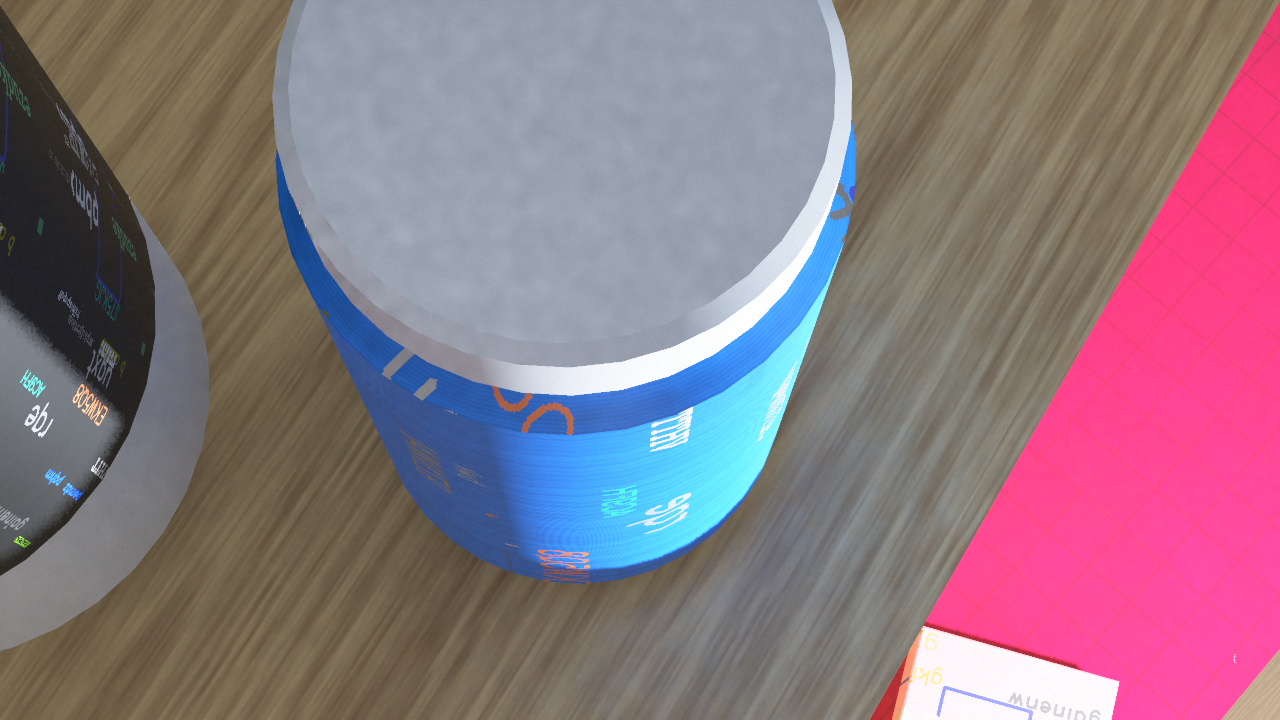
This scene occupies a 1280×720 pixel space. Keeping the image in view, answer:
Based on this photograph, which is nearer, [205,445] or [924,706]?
[205,445]

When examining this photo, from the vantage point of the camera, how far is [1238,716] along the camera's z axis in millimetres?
1602

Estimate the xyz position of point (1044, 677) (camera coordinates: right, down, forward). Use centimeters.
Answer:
(17.7, 13.9, 83.2)

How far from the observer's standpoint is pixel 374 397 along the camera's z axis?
23.3 centimetres

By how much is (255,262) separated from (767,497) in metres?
0.10

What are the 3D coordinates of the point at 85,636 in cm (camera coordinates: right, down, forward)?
(-9.0, 4.5, 30.9)

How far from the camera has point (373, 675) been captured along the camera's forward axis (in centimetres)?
30.8

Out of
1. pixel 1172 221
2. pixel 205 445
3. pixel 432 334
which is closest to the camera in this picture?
pixel 432 334

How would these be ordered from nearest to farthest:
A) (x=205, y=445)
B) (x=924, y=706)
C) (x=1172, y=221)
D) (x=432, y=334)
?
(x=432, y=334), (x=205, y=445), (x=924, y=706), (x=1172, y=221)

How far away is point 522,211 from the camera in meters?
0.20

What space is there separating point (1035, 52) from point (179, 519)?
0.559 feet

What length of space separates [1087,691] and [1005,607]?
0.06 m

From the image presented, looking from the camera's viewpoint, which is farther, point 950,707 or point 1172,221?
point 1172,221

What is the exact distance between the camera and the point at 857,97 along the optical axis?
13.28 inches

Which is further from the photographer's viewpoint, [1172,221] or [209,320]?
[1172,221]

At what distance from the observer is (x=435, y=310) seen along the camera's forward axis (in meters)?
0.19

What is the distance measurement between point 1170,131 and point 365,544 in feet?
0.52

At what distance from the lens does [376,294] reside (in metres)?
0.19

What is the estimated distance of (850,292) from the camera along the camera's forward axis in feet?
1.07

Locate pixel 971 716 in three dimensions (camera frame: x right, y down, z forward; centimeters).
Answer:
(14.4, 15.5, 82.7)

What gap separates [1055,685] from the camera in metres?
0.83

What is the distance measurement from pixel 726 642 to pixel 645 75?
0.14 meters

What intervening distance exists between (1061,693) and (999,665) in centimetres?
2.9
